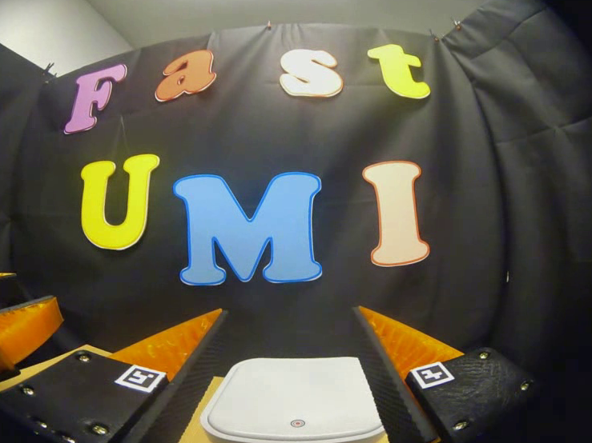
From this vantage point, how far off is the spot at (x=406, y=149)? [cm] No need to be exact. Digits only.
65
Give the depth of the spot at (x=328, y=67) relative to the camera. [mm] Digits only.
654
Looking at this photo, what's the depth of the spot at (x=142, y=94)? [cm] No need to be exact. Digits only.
59
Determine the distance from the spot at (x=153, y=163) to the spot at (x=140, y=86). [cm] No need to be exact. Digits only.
34
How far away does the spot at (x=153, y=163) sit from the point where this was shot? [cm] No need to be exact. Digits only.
58
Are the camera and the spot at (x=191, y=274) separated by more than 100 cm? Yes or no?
No
